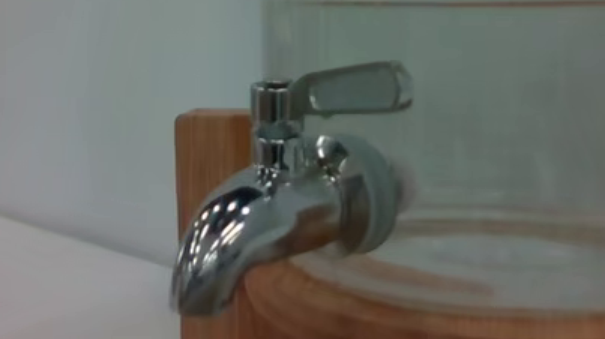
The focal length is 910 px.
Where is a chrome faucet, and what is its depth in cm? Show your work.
Pixel: (273, 216)
Endpoints: (245, 168), (389, 235)
Apparent span = √((389 - 245)² + (235 - 168)²) = 159 px
True span ≈ 4.1 cm
Depth = focal length × true span / apparent span = 910 × 4.1 / 159 = 23.5 cm
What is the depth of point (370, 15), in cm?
23.4
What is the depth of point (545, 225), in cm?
23.3
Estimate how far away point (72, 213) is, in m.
0.659
